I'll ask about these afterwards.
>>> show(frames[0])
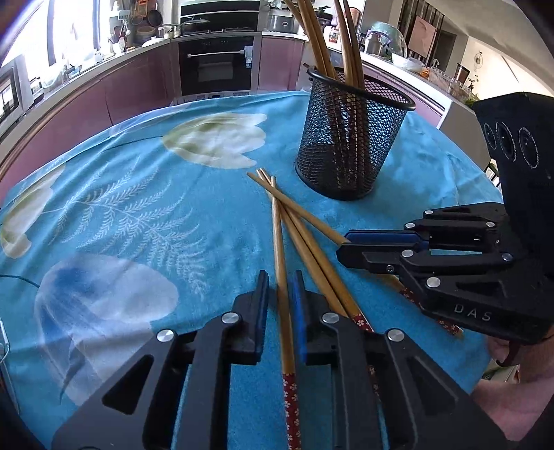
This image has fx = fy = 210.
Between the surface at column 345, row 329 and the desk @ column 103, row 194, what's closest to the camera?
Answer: the surface at column 345, row 329
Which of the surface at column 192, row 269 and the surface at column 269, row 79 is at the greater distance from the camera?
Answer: the surface at column 269, row 79
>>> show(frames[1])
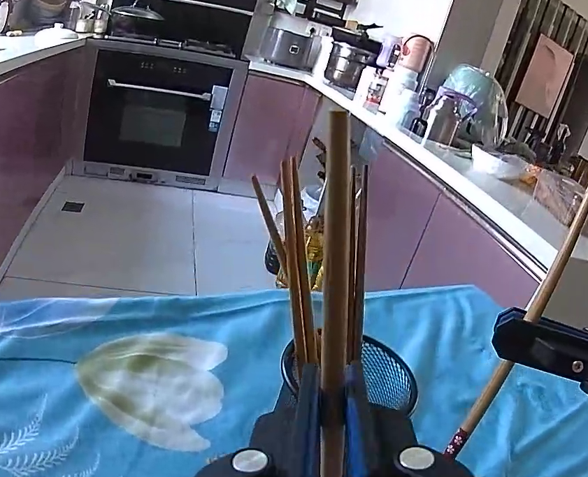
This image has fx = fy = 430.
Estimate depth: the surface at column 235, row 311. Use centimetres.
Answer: 41.9 centimetres
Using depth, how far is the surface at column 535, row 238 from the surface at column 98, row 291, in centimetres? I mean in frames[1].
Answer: 141.0 centimetres
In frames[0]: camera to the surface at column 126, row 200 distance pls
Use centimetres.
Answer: 15.0 centimetres
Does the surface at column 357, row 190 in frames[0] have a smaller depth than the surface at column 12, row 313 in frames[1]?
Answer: yes
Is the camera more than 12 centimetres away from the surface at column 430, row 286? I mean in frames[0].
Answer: no
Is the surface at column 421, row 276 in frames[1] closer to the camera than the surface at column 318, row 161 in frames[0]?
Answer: no
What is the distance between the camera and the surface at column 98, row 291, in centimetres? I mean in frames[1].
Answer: 147.3 centimetres
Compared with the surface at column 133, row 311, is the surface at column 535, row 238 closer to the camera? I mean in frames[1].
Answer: no
